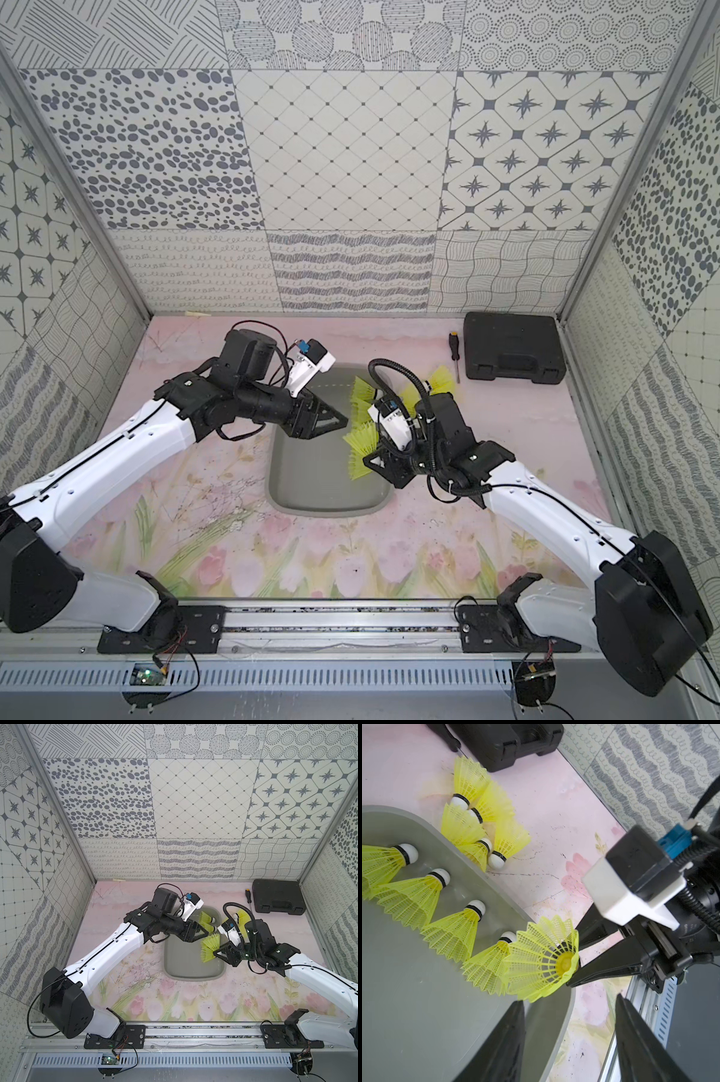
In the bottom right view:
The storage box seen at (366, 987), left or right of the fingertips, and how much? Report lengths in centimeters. left by 22.7
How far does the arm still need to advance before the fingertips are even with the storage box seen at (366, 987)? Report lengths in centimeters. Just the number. 9.5
